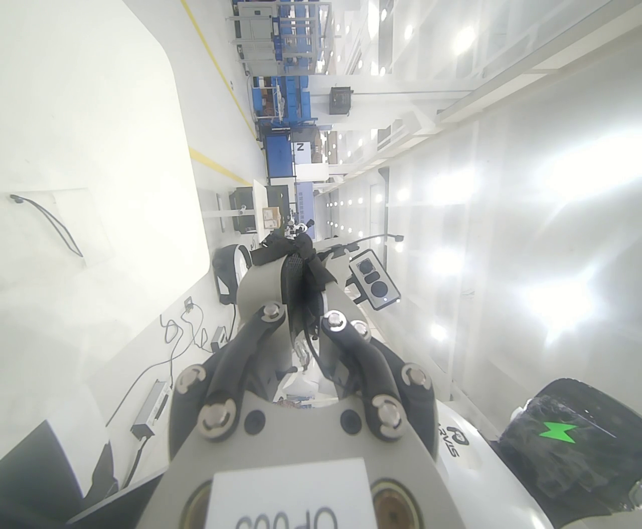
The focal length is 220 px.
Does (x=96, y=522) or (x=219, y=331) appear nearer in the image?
(x=96, y=522)

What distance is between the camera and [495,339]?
383.8cm

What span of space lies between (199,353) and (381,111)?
21.053 ft

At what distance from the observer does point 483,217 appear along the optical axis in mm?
4021

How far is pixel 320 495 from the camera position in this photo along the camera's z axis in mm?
47

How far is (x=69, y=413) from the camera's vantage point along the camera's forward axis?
562 millimetres

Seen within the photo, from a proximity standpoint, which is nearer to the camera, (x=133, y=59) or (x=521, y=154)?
(x=133, y=59)

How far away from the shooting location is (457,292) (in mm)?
4471

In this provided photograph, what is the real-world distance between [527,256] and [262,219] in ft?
12.994

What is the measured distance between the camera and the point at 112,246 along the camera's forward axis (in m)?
0.364

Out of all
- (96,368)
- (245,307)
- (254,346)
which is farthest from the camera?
(96,368)

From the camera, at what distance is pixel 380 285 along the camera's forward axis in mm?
248

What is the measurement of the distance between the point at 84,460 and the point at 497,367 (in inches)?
204.42

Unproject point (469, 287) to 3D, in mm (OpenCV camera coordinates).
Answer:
(3049, 473, 4252)

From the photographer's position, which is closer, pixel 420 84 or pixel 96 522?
pixel 96 522

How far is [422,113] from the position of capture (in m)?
5.014

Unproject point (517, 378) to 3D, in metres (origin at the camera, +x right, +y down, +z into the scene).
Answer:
(3.321, 1.844, 3.553)

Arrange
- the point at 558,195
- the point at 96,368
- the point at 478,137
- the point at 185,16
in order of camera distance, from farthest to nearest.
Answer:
the point at 478,137 > the point at 558,195 > the point at 185,16 > the point at 96,368

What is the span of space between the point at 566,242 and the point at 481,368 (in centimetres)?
247.1

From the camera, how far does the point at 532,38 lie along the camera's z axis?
318.7 cm

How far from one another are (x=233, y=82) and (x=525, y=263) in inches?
219.08

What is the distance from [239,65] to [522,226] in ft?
18.886

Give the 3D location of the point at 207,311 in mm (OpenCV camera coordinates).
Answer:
(-962, 465, 2121)
